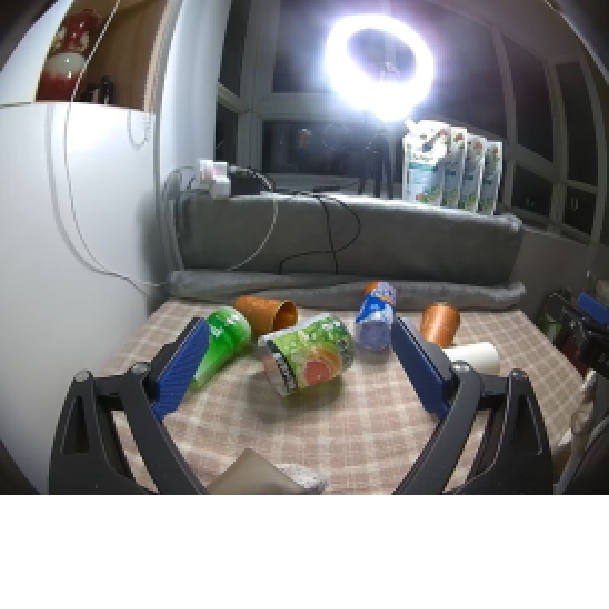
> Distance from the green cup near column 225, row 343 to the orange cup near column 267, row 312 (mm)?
74 millimeters
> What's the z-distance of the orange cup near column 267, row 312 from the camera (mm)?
319 millimeters
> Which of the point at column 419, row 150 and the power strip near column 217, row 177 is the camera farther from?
the point at column 419, row 150
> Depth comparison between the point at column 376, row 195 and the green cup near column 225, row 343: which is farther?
the point at column 376, row 195
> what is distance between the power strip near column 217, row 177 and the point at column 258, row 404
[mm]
387 millimeters
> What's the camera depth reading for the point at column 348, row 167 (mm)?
1165 millimeters
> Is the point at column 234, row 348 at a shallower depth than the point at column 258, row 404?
no
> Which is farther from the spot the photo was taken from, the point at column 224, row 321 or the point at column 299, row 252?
the point at column 299, row 252
